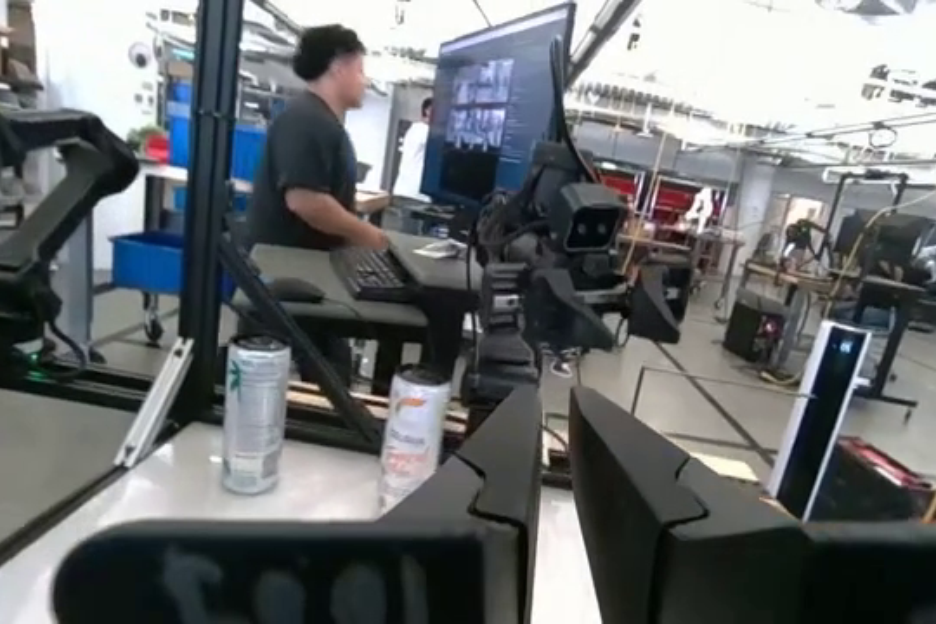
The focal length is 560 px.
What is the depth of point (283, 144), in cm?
141.6
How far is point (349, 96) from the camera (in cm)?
160.1
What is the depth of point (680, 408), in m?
3.583
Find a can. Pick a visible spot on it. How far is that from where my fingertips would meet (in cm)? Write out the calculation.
Where the fingertips would meet: pixel (558, 411), depth ≈ 10.9 cm
Can: pixel (259, 361), depth ≈ 53.1 cm
Forward = object depth - fingertip depth = 53.1 - 10.9 = 42.2 cm
Right of the fingertips ≈ -24.3 cm
Down from the fingertips ≈ 2.5 cm
Distance = √(forward² + right² + down²) = √(42.2² + (-24.3)² + 2.5²) = 48.8 cm
